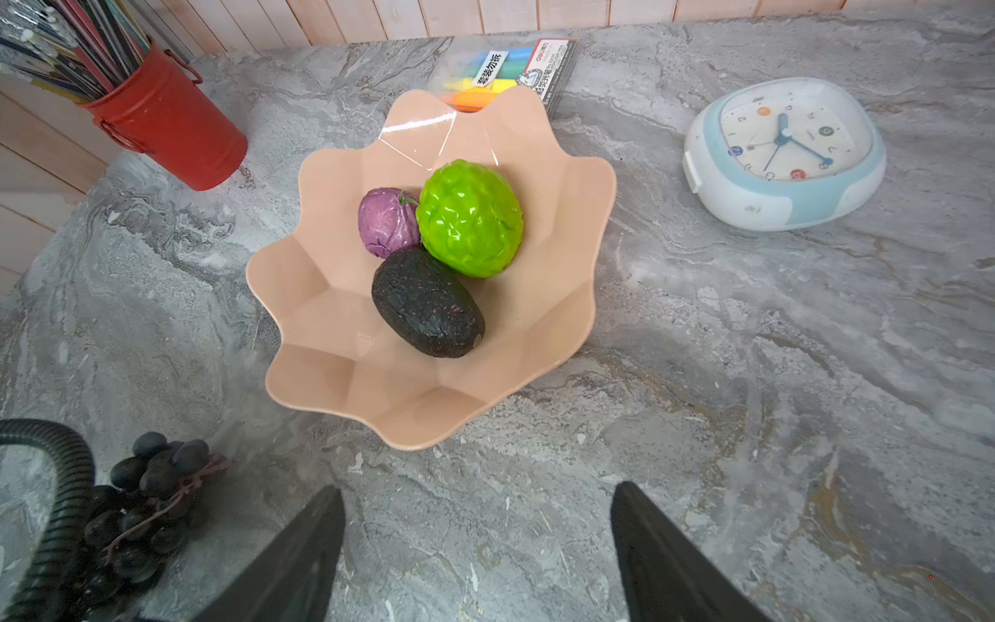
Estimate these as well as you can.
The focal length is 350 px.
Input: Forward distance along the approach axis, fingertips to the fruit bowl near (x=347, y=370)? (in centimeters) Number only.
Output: 13.2
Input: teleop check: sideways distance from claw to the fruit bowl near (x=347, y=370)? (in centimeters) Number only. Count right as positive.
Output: -8.3
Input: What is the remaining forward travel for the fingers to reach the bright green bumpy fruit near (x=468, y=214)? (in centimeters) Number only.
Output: 15.5
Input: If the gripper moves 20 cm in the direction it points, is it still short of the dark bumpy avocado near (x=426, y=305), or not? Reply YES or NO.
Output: NO
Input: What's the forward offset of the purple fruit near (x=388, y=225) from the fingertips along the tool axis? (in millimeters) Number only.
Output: 186
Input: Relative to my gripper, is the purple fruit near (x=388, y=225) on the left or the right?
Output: left
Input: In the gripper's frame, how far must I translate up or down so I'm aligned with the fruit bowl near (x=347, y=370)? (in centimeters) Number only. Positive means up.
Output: -5.7
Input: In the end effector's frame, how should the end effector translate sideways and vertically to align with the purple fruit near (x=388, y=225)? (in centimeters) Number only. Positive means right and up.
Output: (-5.8, 2.2)
